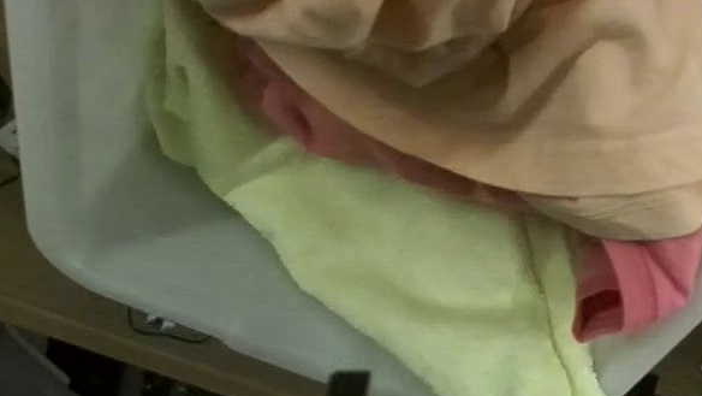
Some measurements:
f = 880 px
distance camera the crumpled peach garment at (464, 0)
9.9 inches
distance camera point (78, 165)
15.4 inches
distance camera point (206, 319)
16.4 inches
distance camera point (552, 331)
15.3 inches
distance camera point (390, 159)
14.8 inches
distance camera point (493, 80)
12.2 inches
